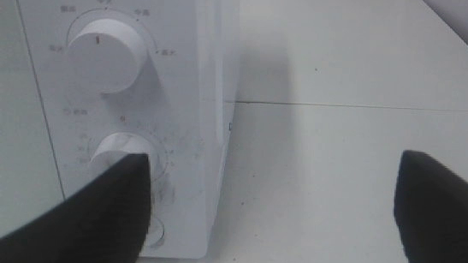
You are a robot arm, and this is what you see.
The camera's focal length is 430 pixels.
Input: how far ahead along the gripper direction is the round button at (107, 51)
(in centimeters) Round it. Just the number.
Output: 11
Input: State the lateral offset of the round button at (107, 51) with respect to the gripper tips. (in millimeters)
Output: left by 83
